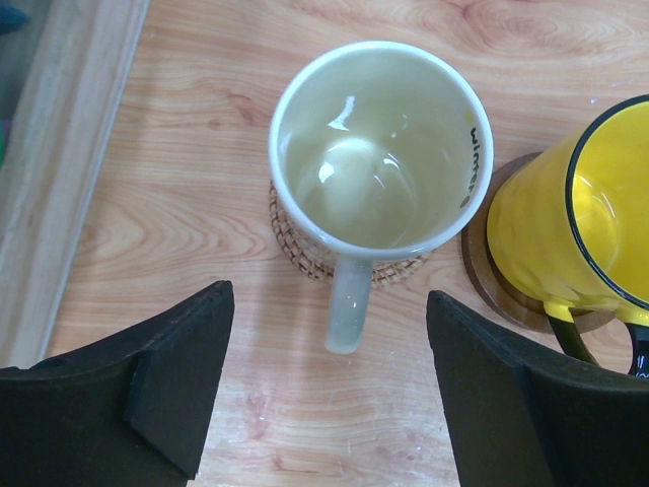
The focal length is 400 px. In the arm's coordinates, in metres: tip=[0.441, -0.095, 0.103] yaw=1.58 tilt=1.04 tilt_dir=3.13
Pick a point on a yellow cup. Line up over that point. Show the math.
Yellow cup: pixel (569, 220)
Where the gripper would land: (324, 303)
Gap right in the image ~ 0.090 m
Gap up in the image ~ 0.030 m
Image right, in the arm's axes = (cos(yaw), sin(yaw)) = (cos(1.58), sin(1.58)) = (-0.009, 1.000)
Image up, in the arm's axes = (-sin(yaw), cos(yaw)) = (-1.000, -0.009)
Move = gap right * image right + gap up * image up = 0.090 * (-0.009, 1.000) + 0.030 * (-1.000, -0.009) = (-0.031, 0.090) m
New position = tip + move = (0.441, -0.095) + (-0.031, 0.090) = (0.410, -0.005) m
Distance to move = sqrt((-0.031)**2 + 0.090**2) = 0.095 m
Lined up before moving (within 0.02 m)? 0.095 >= 0.02, so no
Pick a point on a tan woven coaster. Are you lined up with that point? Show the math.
Tan woven coaster: pixel (314, 259)
Where the gripper would land: (324, 303)
Gap right in the image ~ -0.007 m
Gap up in the image ~ 0.025 m
Image right, in the arm's axes = (cos(yaw), sin(yaw)) = (cos(1.58), sin(1.58)) = (-0.009, 1.000)
Image up, in the arm's axes = (-sin(yaw), cos(yaw)) = (-1.000, -0.009)
Move = gap right * image right + gap up * image up = -0.007 * (-0.009, 1.000) + 0.025 * (-1.000, -0.009) = (-0.025, -0.007) m
New position = tip + move = (0.441, -0.095) + (-0.025, -0.007) = (0.416, -0.102) m
Distance to move = sqrt((-0.025)**2 + (-0.007)**2) = 0.026 m
Lined up (within 0.02 m)? 0.026 >= 0.02, so no
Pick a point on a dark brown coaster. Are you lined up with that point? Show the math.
Dark brown coaster: pixel (521, 309)
Where the gripper would land: (324, 303)
Gap right in the image ~ 0.114 m
Gap up in the image ~ -0.002 m
Image right, in the arm's axes = (cos(yaw), sin(yaw)) = (cos(1.58), sin(1.58)) = (-0.009, 1.000)
Image up, in the arm's axes = (-sin(yaw), cos(yaw)) = (-1.000, -0.009)
Move = gap right * image right + gap up * image up = 0.114 * (-0.009, 1.000) + (-0.002) * (-1.000, -0.009) = (0.001, 0.114) m
New position = tip + move = (0.441, -0.095) + (0.001, 0.114) = (0.442, 0.019) m
Distance to move = sqrt(0.001**2 + 0.114**2) = 0.114 m
Lined up (within 0.02 m)? 0.114 >= 0.02, so no
